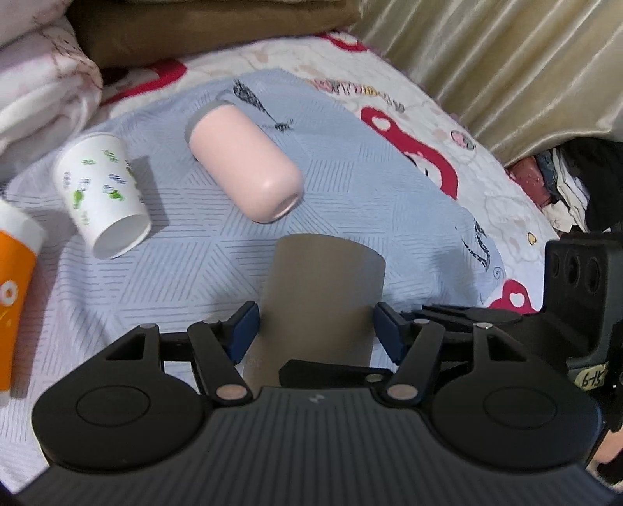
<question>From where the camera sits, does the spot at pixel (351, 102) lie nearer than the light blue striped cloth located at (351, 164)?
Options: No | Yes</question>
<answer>No</answer>
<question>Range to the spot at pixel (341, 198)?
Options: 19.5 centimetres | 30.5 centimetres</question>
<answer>30.5 centimetres</answer>
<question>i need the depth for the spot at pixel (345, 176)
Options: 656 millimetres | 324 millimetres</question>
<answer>324 millimetres</answer>
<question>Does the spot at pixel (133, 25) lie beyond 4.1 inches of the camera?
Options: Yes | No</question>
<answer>Yes</answer>
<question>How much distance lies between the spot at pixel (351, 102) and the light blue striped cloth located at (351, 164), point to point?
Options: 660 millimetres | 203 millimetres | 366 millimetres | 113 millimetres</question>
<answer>203 millimetres</answer>
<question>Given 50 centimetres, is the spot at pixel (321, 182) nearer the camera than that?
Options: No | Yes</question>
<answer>Yes</answer>
